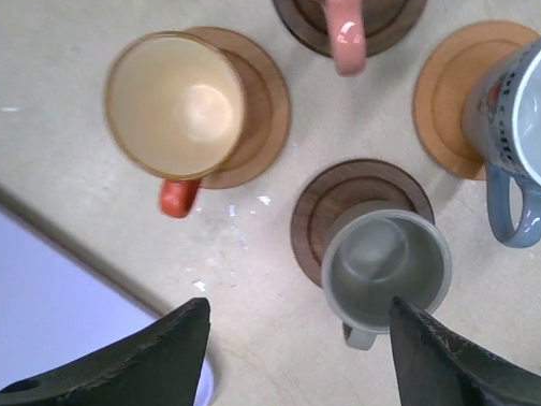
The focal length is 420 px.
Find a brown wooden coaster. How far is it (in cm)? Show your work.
Position in the image: (463, 57)
Opposite edges: (438, 162), (490, 22)
Size in pixels = sqrt((490 - 438)^2 + (162 - 22)^2) = 149 px
Actual size: about 8.3 cm
Depth = focal length * actual size / size in pixels = 420 * 8.3 / 149 = 23.4 cm
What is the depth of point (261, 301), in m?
0.277
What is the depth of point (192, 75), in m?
0.222
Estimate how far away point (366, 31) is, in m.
0.232
